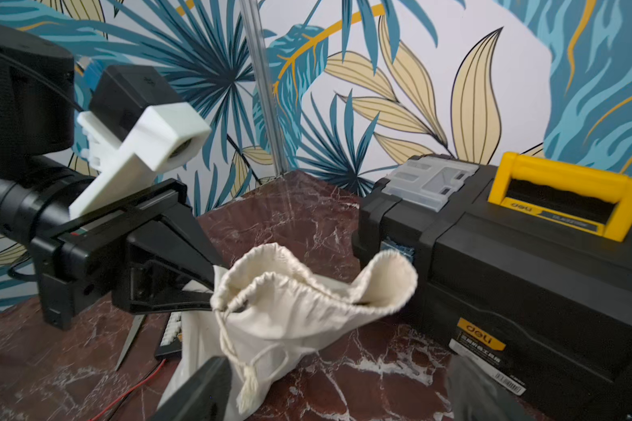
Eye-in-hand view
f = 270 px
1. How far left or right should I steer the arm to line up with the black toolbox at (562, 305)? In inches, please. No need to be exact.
8 inches right.
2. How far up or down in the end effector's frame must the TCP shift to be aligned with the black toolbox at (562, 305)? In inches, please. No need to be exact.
3 inches down.
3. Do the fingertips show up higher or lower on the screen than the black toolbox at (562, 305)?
Lower.
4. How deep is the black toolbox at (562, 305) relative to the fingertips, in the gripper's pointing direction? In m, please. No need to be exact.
About 0.12 meters.
